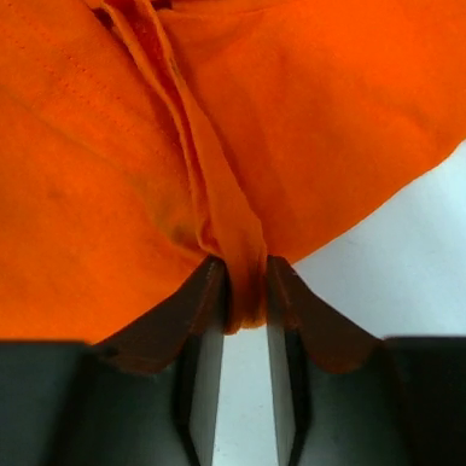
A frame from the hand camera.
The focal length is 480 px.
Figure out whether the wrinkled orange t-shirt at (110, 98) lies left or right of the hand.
left

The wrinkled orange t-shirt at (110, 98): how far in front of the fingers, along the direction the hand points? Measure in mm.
38mm

